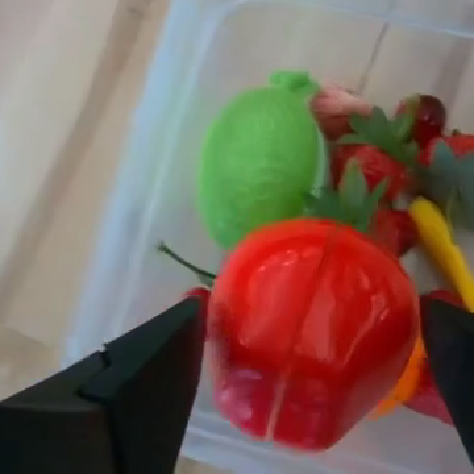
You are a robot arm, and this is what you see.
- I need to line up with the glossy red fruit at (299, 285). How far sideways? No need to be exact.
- left: 5 millimeters
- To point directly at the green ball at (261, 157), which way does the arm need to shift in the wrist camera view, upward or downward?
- up
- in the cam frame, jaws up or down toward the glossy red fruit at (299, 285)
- up
